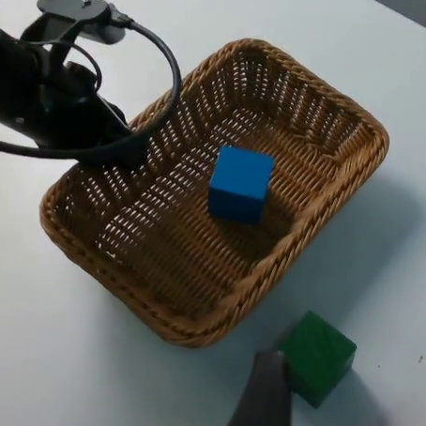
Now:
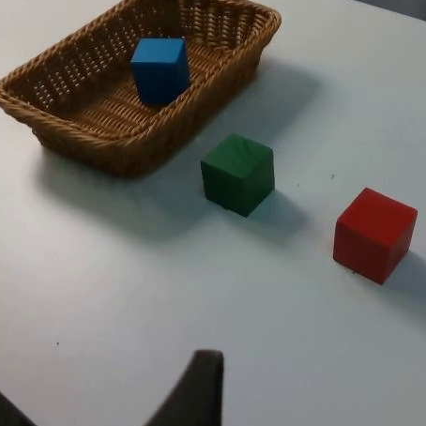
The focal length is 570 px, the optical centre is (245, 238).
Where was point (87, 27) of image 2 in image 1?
[157, 107]
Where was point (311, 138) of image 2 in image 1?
[401, 292]
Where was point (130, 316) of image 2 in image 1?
out of view
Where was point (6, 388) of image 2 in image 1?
out of view
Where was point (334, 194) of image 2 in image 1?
[422, 390]
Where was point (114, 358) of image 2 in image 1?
out of view
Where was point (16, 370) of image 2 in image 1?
out of view
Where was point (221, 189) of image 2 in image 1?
[292, 379]
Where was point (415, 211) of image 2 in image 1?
out of view
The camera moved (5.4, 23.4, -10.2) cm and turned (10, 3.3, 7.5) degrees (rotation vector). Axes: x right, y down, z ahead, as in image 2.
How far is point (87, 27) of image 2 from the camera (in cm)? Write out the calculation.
In image 1: (157, 107)
Lens distortion: small
Corrected for the turn = (157, 107) rotated by (-10, -3.3, -7.5) degrees = (116, 222)
Shift in y = 222 - 27 = 195 px
Pixels from centre = 222 - 238 = -16 px
Depth = (focal length * move down - pixels from centre * move ahead) / shift = (570 * 23.4 - (-16) * (-10.2)) / 195 = (13338 - 163.2) / 195 = 13174.8 / 195 = 67.6 cm
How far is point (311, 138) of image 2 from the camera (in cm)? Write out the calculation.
In image 1: (401, 292)
Lens distortion: small
Corrected for the turn = (401, 292) rotated by (-10, -3.3, -7.5) degrees = (383, 374)
Shift in y = 374 - 138 = 236 px
Pixels from centre = 374 - 238 = 136 px
Depth = (focal length * move down - pixels from centre * move ahead) / shift = (570 * 23.4 - 136 * (-10.2)) / 236 = (13338 - (-1387.2)) / 236 = 14725.2 / 236 = 62.4 cm
